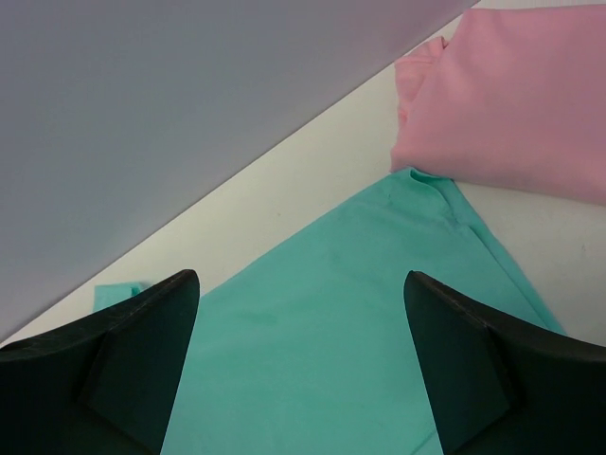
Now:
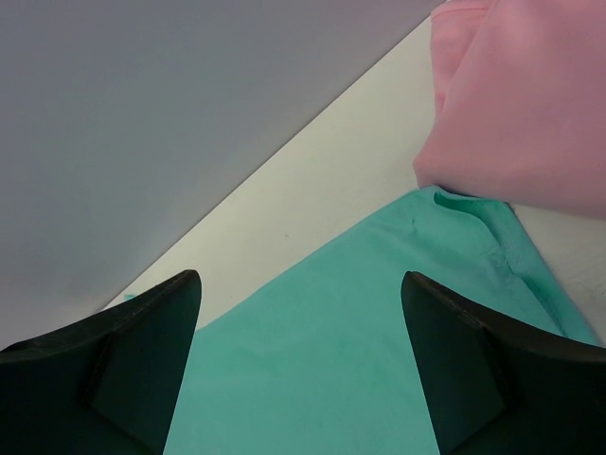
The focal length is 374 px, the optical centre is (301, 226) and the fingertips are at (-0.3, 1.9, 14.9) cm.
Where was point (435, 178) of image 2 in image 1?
[408, 162]
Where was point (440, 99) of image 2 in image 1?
[403, 117]
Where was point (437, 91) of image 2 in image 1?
[400, 112]
